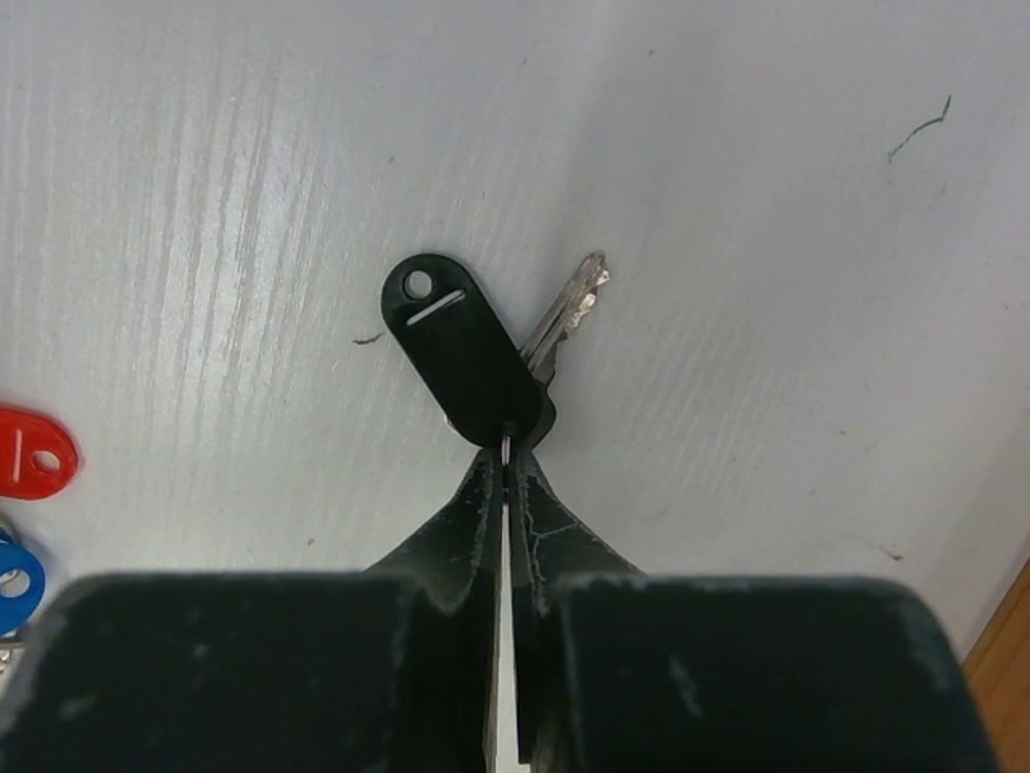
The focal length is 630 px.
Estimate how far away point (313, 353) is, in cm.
14.3
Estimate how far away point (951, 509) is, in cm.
17.0
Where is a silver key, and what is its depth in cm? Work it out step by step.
Location: (576, 297)
Edge pixels: (532, 372), (600, 251)
Apparent size = sqrt((600 - 532)**2 + (372 - 251)**2) = 139 px
True size ~ 3.1 cm
Depth = focal length * true size / apparent size = 630 * 3.1 / 139 = 14.1 cm
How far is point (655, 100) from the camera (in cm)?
13.1
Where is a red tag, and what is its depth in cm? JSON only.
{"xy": [37, 450], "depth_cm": 14.4}
